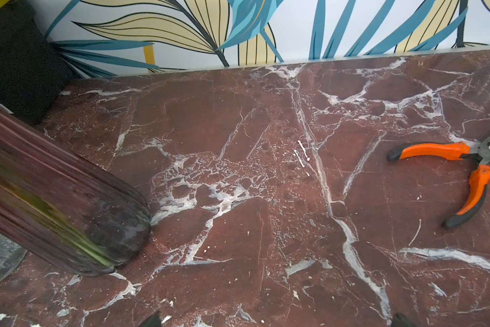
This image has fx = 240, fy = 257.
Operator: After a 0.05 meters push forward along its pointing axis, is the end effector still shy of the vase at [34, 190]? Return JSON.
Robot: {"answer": true}
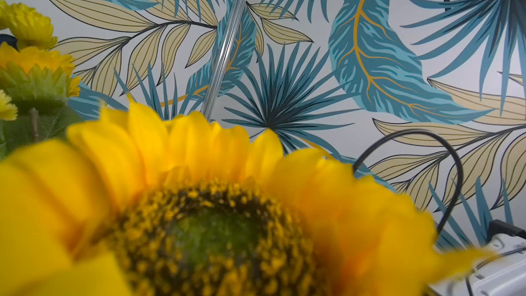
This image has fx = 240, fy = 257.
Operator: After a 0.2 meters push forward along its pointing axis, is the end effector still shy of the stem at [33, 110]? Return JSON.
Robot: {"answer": false}
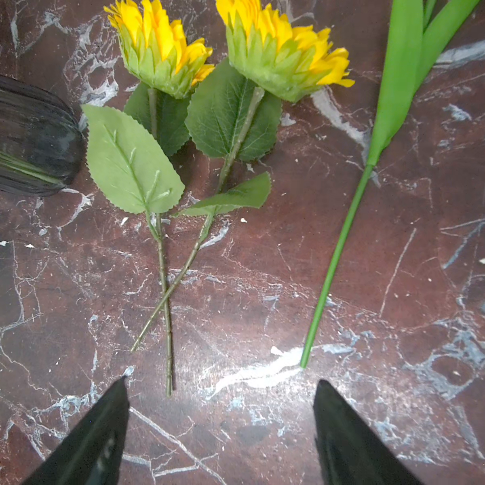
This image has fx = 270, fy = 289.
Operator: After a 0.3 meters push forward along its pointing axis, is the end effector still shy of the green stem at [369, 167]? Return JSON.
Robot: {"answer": false}
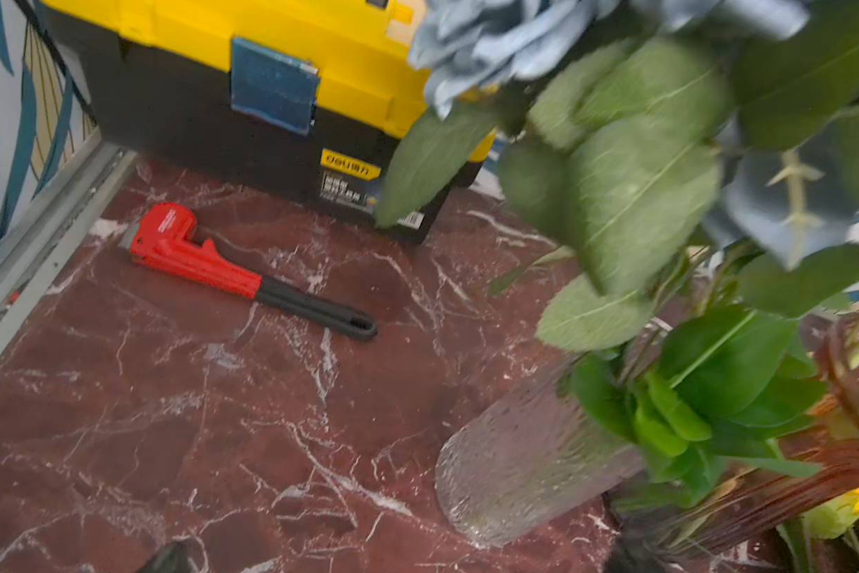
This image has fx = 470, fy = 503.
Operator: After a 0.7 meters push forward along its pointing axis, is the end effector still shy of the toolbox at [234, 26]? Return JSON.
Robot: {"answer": false}
